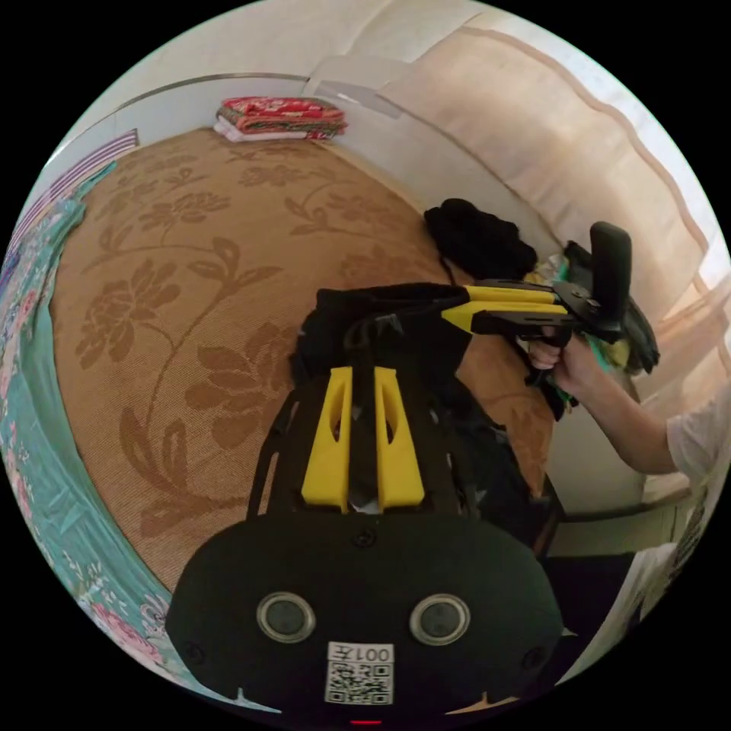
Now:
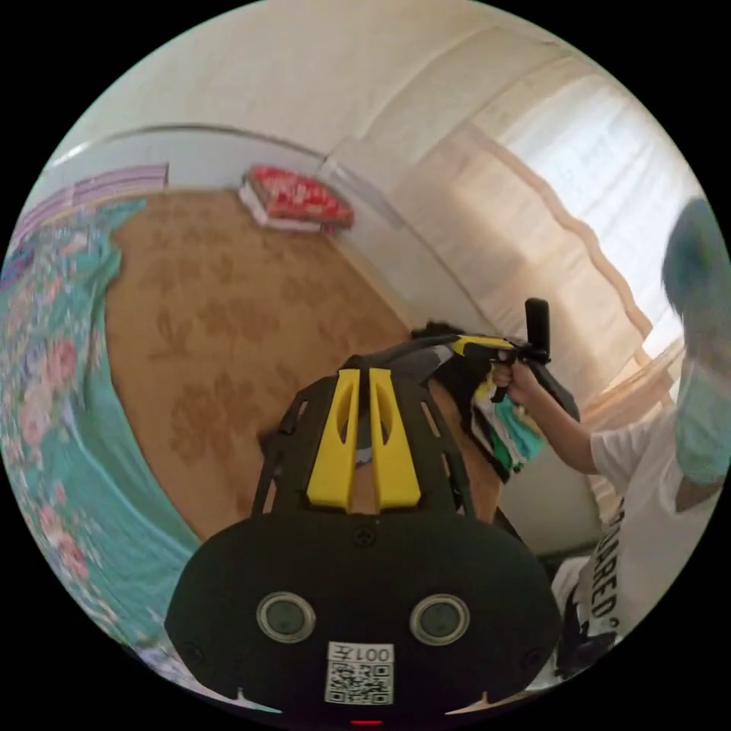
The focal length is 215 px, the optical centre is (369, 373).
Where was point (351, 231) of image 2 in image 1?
[343, 133]
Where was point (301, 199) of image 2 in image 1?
[276, 108]
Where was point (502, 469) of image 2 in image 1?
[557, 400]
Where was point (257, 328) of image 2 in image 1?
[207, 214]
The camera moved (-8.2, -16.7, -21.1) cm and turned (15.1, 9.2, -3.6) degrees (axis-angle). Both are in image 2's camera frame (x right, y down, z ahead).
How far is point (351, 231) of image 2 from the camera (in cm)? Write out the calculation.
Same point in image 1: (343, 133)
Lens distortion: too large to triangulate
Estimated depth ~ 121.5 cm
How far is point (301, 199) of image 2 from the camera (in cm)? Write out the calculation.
Same point in image 1: (276, 108)
Lens distortion: too large to triangulate
Estimated depth ~ 85.5 cm
